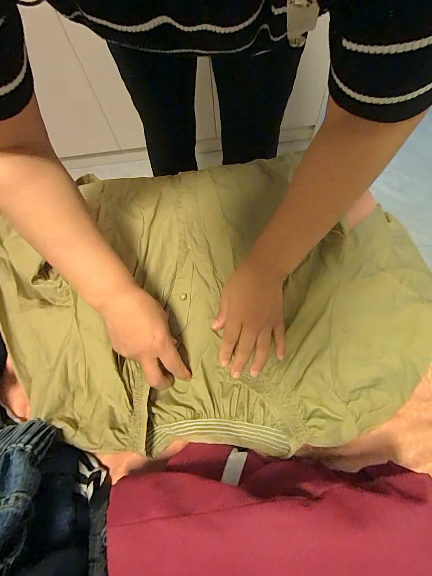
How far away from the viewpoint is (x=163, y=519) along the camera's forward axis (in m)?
0.239

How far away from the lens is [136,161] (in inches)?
51.05

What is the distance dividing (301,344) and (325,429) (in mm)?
100

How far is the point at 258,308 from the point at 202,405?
5.57 inches

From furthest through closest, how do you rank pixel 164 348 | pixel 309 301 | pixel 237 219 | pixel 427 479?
pixel 237 219
pixel 309 301
pixel 164 348
pixel 427 479

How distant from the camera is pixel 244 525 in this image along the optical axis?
0.223 metres

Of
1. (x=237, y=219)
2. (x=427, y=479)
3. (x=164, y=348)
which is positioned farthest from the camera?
(x=237, y=219)

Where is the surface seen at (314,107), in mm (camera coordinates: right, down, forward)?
(311, -574, 835)

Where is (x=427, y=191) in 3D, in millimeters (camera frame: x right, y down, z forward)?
(899, -415, 1161)

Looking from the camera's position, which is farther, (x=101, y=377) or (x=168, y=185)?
(x=168, y=185)

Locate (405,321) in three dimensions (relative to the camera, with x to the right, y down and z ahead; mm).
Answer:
(248, 43, 369)

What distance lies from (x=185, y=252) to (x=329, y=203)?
0.221 m

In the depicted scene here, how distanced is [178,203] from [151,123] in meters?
0.307

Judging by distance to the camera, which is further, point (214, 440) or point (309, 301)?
point (309, 301)

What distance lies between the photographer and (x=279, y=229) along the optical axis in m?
0.354

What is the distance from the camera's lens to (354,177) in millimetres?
300

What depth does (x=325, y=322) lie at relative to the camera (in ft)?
1.228

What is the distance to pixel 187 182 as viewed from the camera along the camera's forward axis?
47.6 centimetres

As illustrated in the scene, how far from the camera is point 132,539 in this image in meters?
0.238

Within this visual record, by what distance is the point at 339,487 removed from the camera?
226mm

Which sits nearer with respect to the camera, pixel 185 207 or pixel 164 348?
pixel 164 348

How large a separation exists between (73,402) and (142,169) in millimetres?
1218

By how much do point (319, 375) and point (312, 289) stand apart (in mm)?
116
